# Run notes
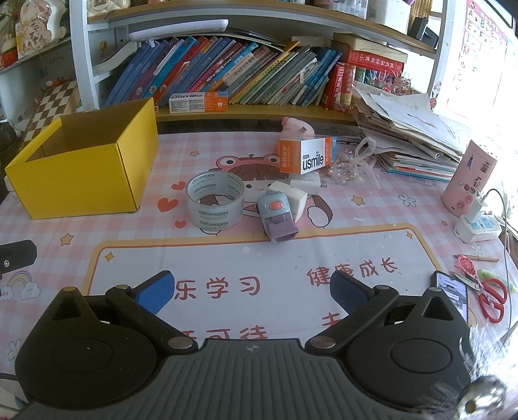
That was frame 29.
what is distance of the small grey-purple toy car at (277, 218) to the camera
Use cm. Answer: 29.9 centimeters
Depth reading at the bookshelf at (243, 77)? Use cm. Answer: 56.3 centimeters
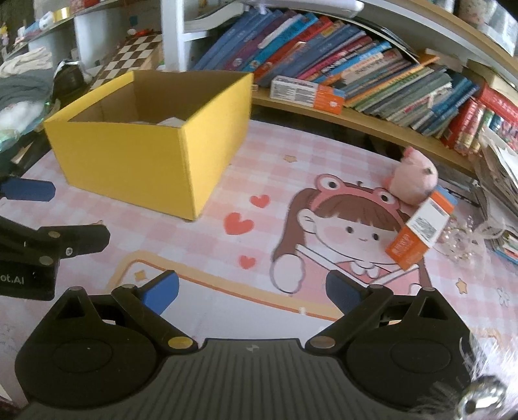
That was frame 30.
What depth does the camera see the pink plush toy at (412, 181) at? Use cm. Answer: 29.2 centimeters
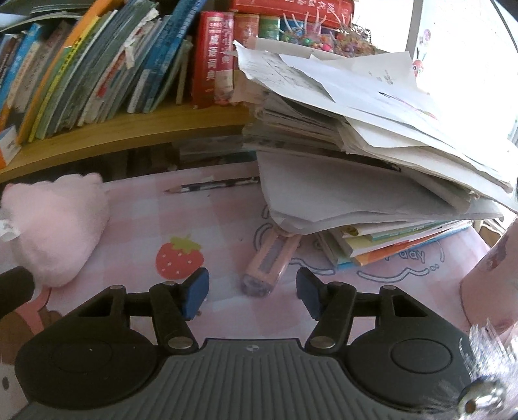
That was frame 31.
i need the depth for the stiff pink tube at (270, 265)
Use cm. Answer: 17.0 centimeters
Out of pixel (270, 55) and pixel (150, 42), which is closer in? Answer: pixel (270, 55)
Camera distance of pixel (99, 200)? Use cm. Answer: 16.9 centimeters
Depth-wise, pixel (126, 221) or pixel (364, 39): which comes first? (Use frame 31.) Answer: pixel (126, 221)
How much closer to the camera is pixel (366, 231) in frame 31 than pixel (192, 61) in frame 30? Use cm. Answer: 32.8 centimeters
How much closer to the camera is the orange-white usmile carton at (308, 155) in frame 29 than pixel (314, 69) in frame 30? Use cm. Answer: 5.6 centimeters
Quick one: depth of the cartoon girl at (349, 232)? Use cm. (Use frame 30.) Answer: 28.2 centimeters
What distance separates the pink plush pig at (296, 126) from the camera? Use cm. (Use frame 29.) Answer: 43.6 centimeters
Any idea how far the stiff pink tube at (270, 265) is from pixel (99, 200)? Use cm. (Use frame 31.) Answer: 14.4 centimeters
